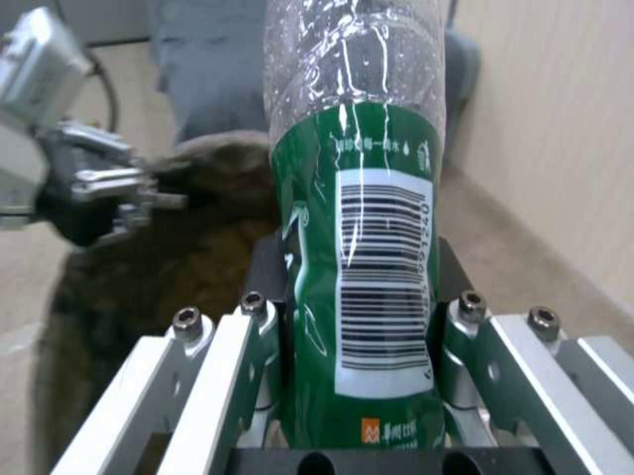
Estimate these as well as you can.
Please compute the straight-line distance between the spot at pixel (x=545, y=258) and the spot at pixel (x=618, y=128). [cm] 25.3 cm
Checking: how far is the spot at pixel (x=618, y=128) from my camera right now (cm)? 63.2 cm
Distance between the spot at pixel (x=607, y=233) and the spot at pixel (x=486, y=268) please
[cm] 24.9 cm
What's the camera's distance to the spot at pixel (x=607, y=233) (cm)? 69.3 cm
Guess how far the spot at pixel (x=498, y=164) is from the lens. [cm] 89.9 cm
